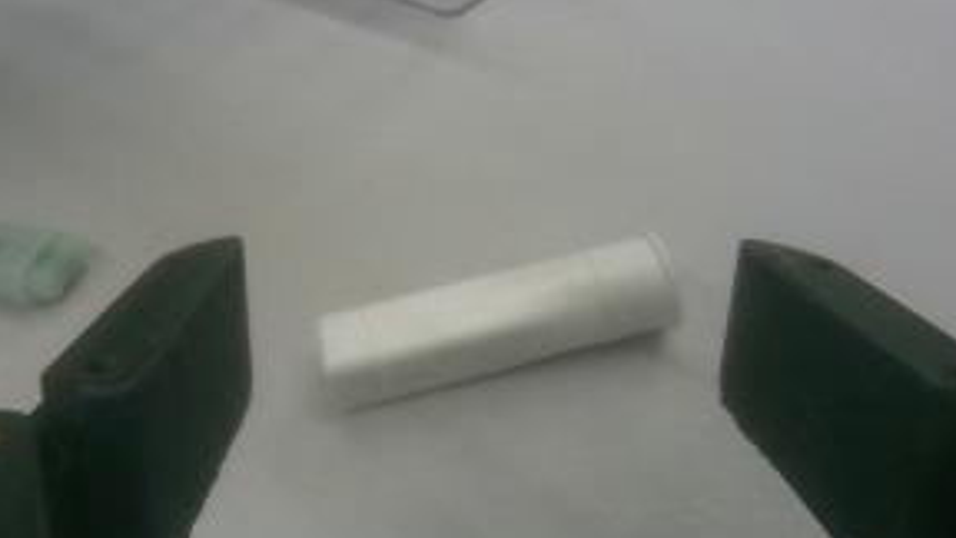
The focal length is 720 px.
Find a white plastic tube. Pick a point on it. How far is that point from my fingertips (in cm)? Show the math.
Where the fingertips would meet: at (477, 275), depth ≈ 11.2 cm
White plastic tube: at (409, 343), depth ≈ 17.6 cm
Ahead = object depth − fingertip depth = 17.6 − 11.2 = 6.4 cm
Right of the fingertips ≈ -1.1 cm
Down from the fingertips ≈ 2.0 cm
Distance = √(ahead² + right² + down²) = √(6.4² + (-1.1)² + 2.0²) = 6.8 cm
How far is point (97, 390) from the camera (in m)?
0.064
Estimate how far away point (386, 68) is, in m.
0.293
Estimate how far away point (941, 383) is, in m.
0.065
